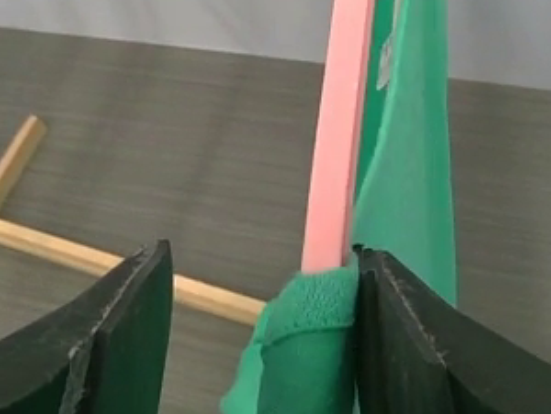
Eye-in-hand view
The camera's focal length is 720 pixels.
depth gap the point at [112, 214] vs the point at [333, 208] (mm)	577
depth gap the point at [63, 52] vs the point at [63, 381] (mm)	770
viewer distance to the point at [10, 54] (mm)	867
